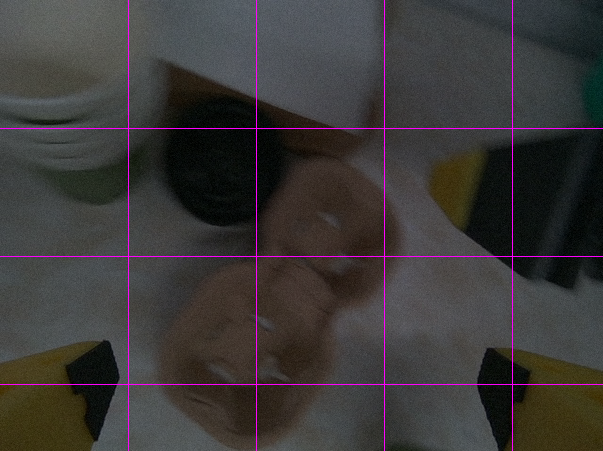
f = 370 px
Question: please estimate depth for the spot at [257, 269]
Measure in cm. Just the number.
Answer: 25.7

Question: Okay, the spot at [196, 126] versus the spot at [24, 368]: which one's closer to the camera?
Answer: spot at [24, 368]

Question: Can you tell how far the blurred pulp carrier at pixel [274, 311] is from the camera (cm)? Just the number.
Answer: 27.2

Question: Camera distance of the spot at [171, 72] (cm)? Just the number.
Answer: 27.3

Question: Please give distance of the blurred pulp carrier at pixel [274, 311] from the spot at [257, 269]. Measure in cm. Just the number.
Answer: 3.7

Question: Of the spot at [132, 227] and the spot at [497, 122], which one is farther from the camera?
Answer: spot at [497, 122]

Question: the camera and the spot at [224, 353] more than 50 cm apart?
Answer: No

